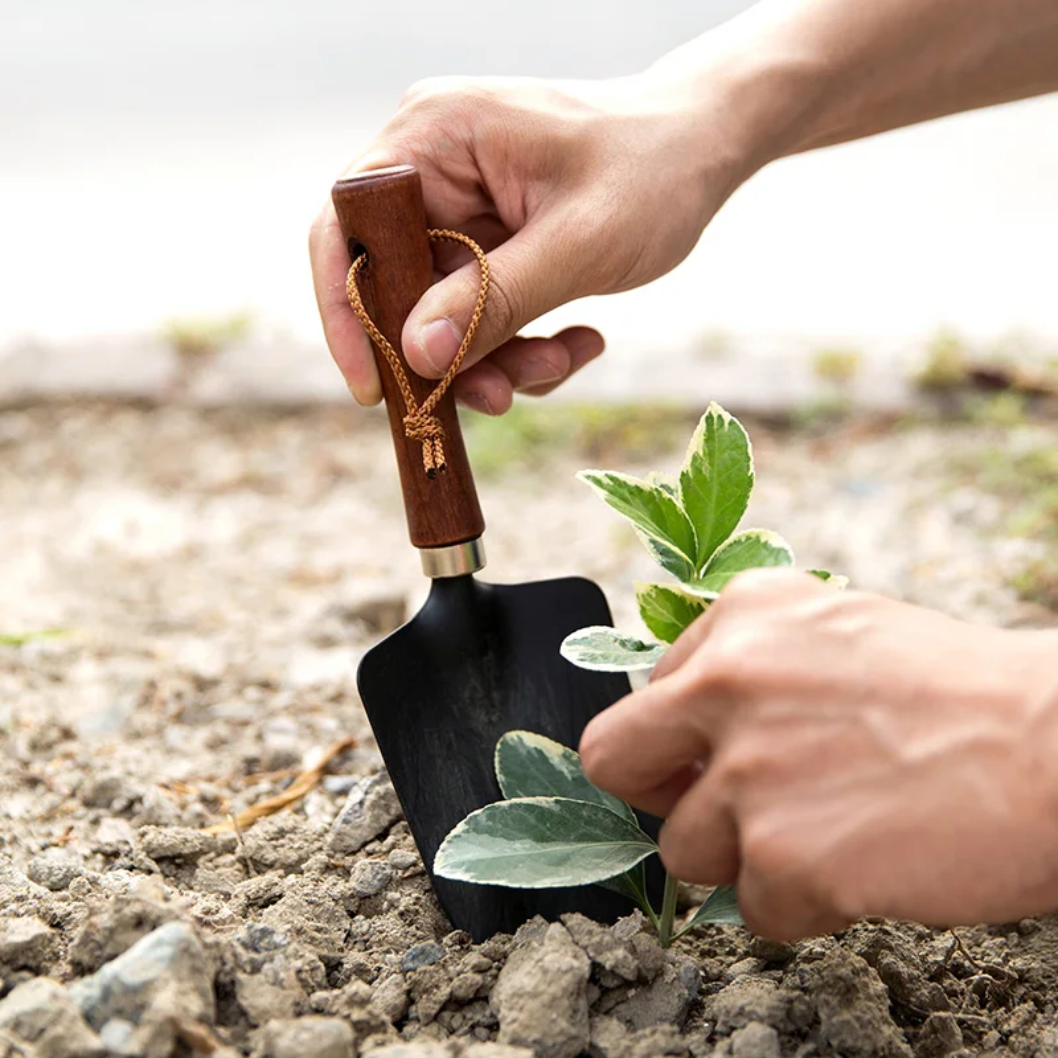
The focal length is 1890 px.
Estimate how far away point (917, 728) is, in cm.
40.2
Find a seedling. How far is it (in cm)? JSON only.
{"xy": [553, 773], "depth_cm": 49.5}
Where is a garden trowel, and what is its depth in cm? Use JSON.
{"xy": [464, 615], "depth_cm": 54.8}
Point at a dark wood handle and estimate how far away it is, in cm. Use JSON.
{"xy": [389, 306], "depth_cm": 52.7}
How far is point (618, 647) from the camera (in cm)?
46.4
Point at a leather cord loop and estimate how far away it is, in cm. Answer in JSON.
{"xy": [425, 410], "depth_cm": 53.1}
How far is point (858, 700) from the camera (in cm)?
40.6
